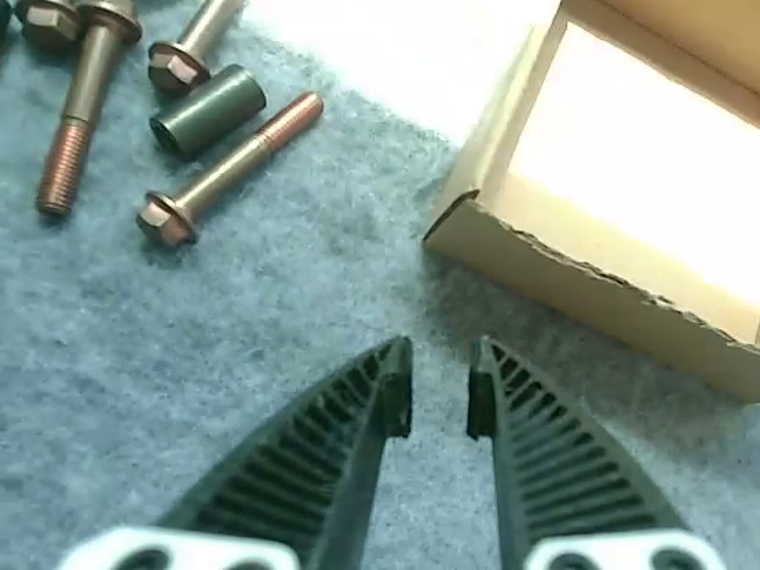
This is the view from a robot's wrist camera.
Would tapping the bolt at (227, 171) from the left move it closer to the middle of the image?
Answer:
yes
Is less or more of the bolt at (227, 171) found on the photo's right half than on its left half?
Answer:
less
